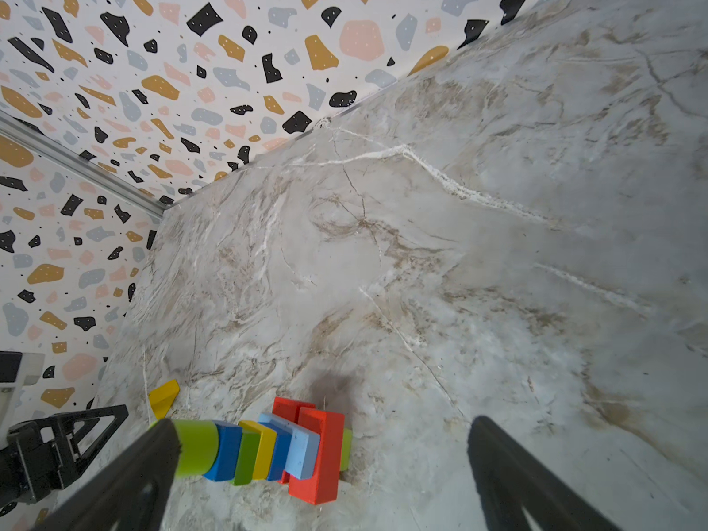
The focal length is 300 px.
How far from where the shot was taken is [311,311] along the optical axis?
353 millimetres

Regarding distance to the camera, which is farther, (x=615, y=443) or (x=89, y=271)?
(x=89, y=271)

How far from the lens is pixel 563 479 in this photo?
196 millimetres

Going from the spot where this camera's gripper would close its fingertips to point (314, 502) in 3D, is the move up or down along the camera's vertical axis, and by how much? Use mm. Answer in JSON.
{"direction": "down", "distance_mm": 116}

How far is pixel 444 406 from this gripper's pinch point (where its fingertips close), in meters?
0.178

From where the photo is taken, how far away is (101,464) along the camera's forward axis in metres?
0.477

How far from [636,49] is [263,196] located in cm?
46.5

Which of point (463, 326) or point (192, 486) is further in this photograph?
point (192, 486)

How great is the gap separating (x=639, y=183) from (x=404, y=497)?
27.6 cm

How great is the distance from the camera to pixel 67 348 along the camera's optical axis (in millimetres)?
616

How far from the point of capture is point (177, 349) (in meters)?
0.481

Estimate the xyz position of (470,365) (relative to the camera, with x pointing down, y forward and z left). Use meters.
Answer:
(0.073, 0.246, -0.090)

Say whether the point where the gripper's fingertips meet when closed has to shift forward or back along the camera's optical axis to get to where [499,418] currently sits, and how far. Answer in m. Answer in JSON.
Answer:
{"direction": "forward", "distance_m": 0.129}

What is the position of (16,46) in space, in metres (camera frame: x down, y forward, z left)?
(-0.342, 0.436, 0.560)

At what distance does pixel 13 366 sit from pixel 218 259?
0.285 m

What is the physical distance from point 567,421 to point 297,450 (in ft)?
0.605

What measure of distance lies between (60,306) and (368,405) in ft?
2.495

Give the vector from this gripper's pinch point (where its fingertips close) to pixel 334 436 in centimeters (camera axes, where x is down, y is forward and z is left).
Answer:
(8.4, 15.5, 0.6)

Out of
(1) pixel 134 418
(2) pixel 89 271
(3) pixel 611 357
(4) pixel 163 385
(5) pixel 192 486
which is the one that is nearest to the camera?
(3) pixel 611 357

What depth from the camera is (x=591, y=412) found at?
0.661 feet

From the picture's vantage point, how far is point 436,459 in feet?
0.764

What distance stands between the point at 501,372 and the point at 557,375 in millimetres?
33

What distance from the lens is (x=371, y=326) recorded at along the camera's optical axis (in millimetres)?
304

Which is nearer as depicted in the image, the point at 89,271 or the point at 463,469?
the point at 463,469

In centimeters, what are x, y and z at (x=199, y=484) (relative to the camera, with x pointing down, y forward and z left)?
(24.8, 34.5, 18.8)

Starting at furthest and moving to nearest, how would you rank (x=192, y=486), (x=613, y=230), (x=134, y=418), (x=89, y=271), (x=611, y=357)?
(x=89, y=271), (x=134, y=418), (x=192, y=486), (x=613, y=230), (x=611, y=357)

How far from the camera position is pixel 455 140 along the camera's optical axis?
0.337m
